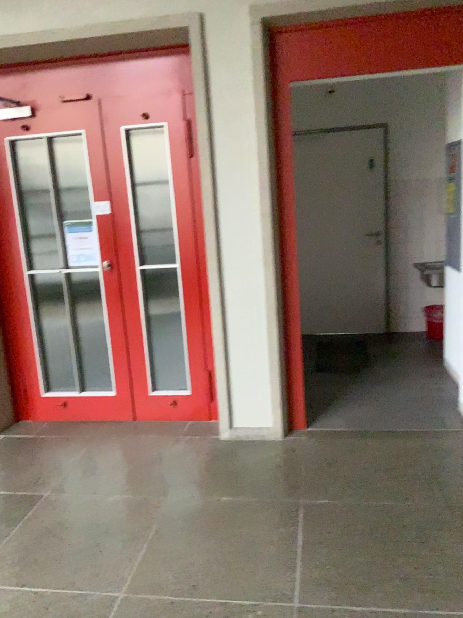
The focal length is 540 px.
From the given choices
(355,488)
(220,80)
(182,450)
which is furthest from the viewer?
(182,450)

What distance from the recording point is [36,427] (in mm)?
3784

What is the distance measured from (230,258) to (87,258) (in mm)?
1027

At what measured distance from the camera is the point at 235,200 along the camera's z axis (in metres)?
3.10

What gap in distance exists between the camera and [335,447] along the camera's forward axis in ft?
10.5

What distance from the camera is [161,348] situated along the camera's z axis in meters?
3.72

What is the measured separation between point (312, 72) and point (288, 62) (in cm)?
14

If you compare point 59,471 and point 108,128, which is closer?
point 59,471

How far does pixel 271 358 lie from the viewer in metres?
3.32

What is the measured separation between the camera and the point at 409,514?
2.50m

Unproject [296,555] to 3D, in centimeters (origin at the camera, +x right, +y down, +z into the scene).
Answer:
(27, 102, 228)

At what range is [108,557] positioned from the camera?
7.68ft

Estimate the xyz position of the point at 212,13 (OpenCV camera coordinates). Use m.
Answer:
(-0.10, -1.60, 2.90)

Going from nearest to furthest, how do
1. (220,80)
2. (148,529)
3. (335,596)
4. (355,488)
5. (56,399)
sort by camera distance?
(335,596) < (148,529) < (355,488) < (220,80) < (56,399)

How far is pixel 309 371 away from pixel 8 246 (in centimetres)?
251

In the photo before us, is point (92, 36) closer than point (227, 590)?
No

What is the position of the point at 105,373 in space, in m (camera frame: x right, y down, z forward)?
(-0.87, 0.44, 3.73)

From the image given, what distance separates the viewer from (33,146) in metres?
3.45

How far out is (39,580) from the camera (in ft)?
7.32

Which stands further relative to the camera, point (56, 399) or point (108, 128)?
point (56, 399)

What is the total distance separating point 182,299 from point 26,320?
3.65 feet

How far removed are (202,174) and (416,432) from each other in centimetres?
201

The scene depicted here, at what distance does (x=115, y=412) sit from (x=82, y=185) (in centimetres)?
154
